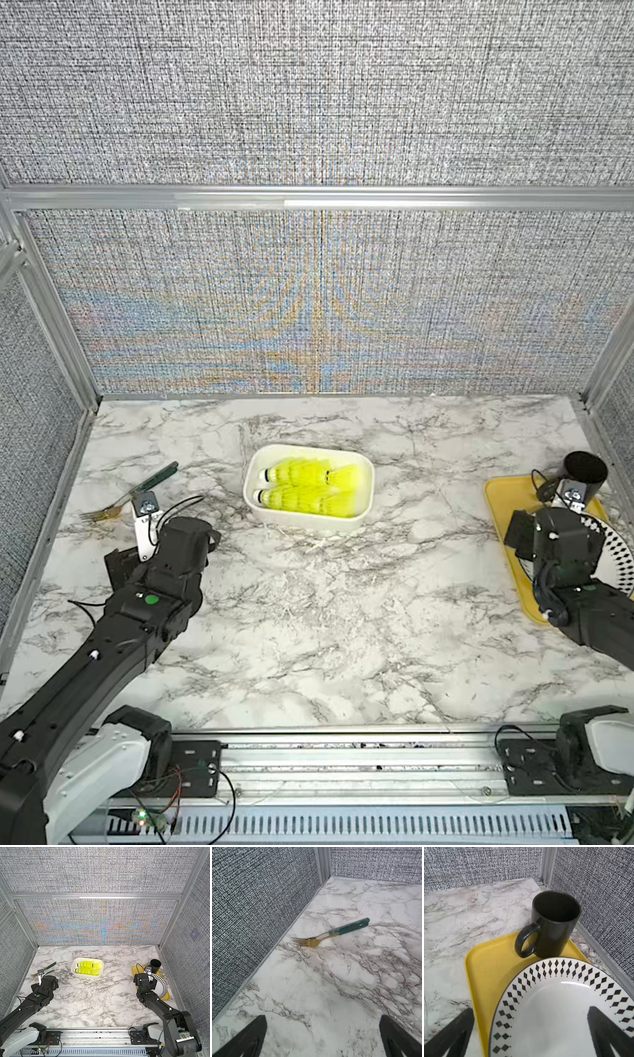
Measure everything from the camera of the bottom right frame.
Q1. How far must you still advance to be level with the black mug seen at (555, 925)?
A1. roughly 11.2 cm

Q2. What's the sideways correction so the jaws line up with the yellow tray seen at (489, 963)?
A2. 8.1 cm to the left

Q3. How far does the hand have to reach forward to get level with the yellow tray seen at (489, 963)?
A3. roughly 13.3 cm

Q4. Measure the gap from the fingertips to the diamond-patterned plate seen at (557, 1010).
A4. roughly 10.7 cm

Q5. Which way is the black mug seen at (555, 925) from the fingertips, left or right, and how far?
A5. 3.7 cm to the right

